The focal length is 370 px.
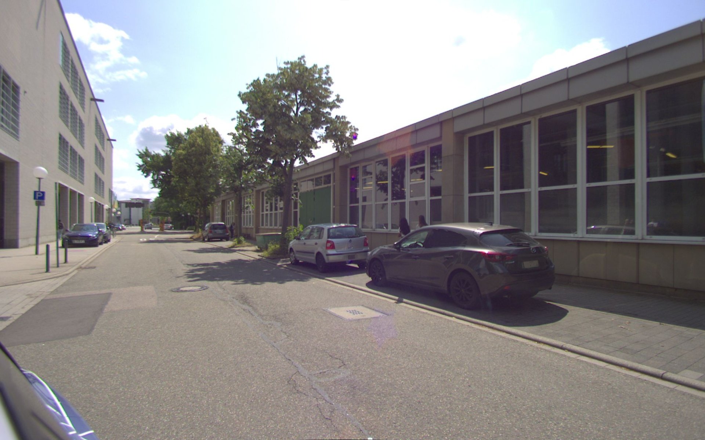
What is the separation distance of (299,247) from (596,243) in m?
8.36

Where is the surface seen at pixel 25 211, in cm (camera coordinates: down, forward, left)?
(-41, 2226, 1955)

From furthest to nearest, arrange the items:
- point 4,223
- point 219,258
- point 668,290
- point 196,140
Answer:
point 196,140, point 4,223, point 219,258, point 668,290

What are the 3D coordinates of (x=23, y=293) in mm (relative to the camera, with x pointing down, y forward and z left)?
(1597, 8027, 7086)

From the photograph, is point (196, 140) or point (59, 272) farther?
point (196, 140)

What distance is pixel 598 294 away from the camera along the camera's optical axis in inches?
279

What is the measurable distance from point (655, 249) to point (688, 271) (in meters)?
0.61

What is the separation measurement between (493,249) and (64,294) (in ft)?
28.7

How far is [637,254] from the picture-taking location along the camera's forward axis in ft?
24.5

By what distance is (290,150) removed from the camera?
1462 centimetres

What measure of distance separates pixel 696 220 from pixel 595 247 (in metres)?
1.91

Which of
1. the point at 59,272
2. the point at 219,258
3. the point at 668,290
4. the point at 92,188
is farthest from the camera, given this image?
the point at 92,188

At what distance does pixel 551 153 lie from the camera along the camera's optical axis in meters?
24.6

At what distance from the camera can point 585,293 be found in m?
7.21

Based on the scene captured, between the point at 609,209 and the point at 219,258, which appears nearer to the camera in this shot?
the point at 609,209

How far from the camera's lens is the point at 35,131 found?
24.3m

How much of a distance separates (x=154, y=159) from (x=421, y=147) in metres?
57.0

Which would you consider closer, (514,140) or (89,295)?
(89,295)

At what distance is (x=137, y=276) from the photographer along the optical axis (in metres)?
10.6

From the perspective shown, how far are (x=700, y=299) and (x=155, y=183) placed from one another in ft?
248

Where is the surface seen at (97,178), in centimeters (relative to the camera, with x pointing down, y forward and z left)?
(-642, 5999, 4095)

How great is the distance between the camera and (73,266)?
42.6 feet

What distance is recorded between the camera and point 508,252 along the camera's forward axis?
5935mm
